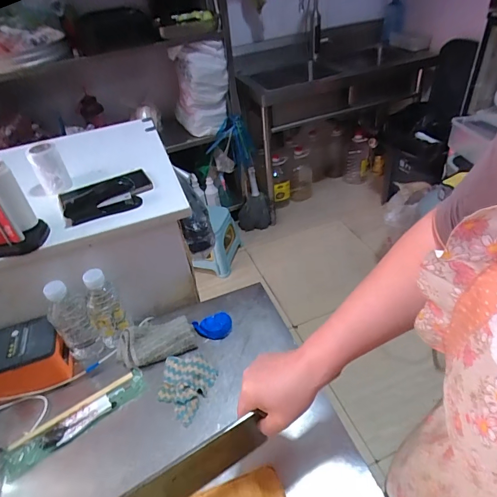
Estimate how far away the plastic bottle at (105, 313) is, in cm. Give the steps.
Edges: (84, 272), (117, 343)
True size ≈ 13.7 cm
Size in pixels = √((117 − 84)² + (343 − 272)²) = 78 px
Focal length ≈ 370 px
Distance from the camera = focal length × true size / size in pixels = 370 × 13.7 / 78 = 65.0 cm
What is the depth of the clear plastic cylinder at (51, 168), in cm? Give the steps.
Edges: (36, 143), (62, 192)
True size ≈ 10.2 cm
Size in pixels = √((62 − 36)² + (192 − 143)²) = 55 px
Distance from the camera = focal length × true size / size in pixels = 370 × 10.2 / 55 = 68.6 cm
